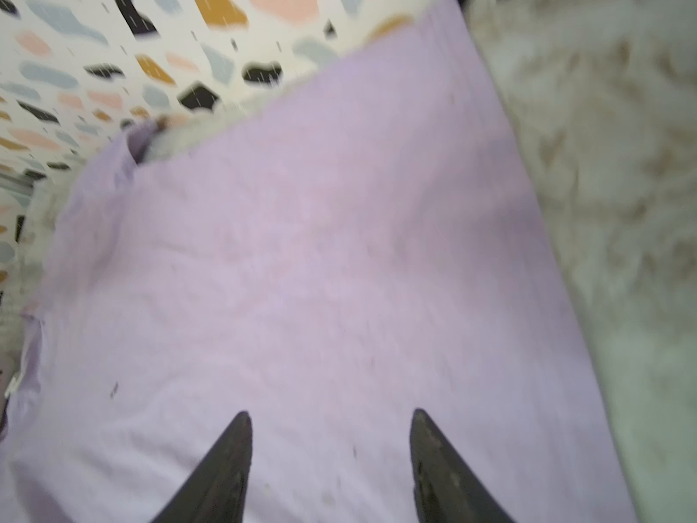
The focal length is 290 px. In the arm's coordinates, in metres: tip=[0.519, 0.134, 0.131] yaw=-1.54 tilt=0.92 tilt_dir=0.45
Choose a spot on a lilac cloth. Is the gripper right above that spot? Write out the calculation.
Lilac cloth: at (316, 273)
Where the gripper would land: (408, 400)
Offset right in the image ≈ -0.063 m
Offset up in the image ≈ 0.083 m
Image right, in the arm's axes = (cos(yaw), sin(yaw)) = (cos(-1.54), sin(-1.54)) = (0.031, -1.000)
Image up, in the arm's axes = (-sin(yaw), cos(yaw)) = (1.000, 0.031)
Move = offset right × image right + offset up × image up = -0.063 × (0.031, -1.000) + 0.083 × (1.000, 0.031) = (0.081, 0.066) m
Target = tip + move = (0.519, 0.134) + (0.081, 0.066) = (0.600, 0.200) m
Length of the move = √(0.081² + 0.066²) = 0.104 m
Lined up (within 0.02 m)? 0.104 ≥ 0.02, so no
